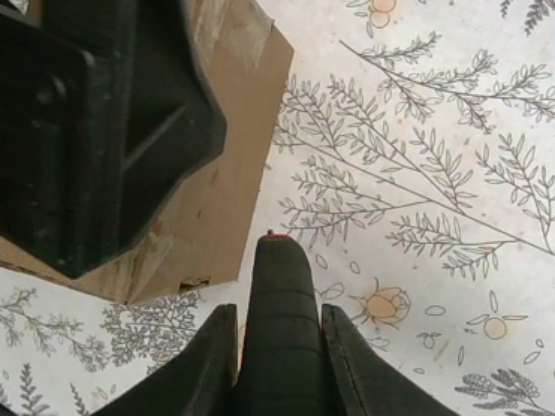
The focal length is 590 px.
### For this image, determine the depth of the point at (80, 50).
10cm.

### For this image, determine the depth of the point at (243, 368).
11cm.

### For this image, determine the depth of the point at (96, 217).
12cm.

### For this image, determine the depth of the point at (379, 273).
26cm.

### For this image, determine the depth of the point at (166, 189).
16cm.

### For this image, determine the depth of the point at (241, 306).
28cm.

